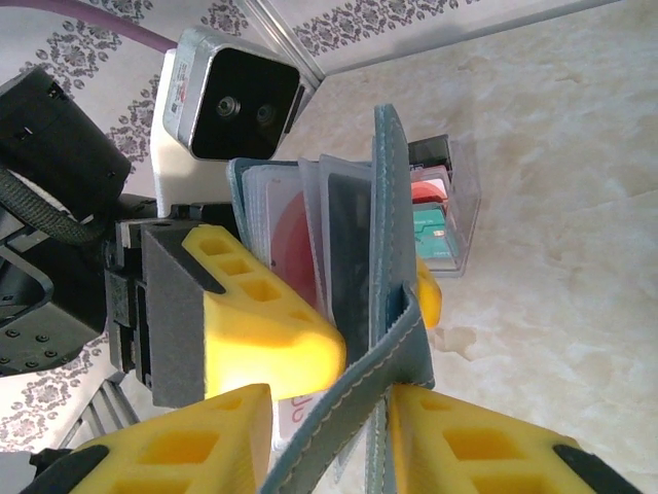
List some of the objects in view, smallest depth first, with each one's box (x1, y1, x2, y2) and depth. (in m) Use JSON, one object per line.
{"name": "clear plastic box", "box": [409, 135, 481, 277], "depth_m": 0.372}
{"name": "teal card", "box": [413, 203, 452, 259], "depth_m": 0.377}

